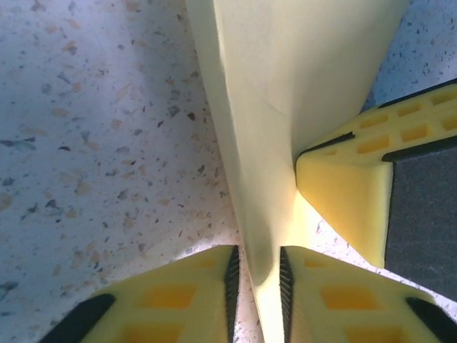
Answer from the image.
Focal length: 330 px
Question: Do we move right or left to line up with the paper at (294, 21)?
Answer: right

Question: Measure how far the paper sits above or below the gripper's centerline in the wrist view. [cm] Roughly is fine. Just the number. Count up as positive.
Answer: 6

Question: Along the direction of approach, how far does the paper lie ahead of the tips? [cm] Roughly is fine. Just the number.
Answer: 5

